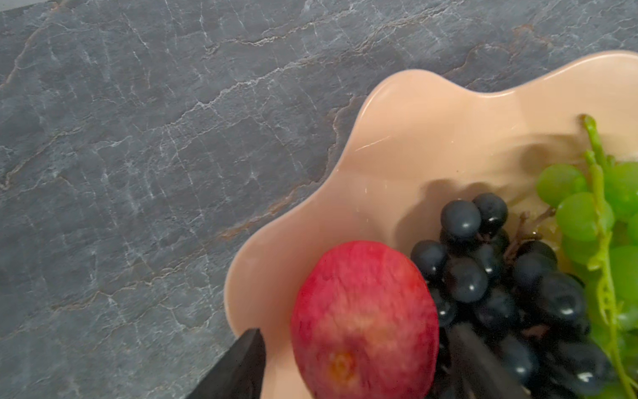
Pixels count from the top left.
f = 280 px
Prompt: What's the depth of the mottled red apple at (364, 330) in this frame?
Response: 9.4 centimetres

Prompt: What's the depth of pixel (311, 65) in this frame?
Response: 19.6 centimetres

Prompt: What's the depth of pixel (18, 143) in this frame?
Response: 22.3 centimetres

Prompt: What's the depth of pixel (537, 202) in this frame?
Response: 13.7 centimetres

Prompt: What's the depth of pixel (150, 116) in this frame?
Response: 21.0 centimetres

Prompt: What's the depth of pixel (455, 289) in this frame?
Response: 11.7 centimetres

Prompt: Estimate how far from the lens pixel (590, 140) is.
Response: 11.9 centimetres

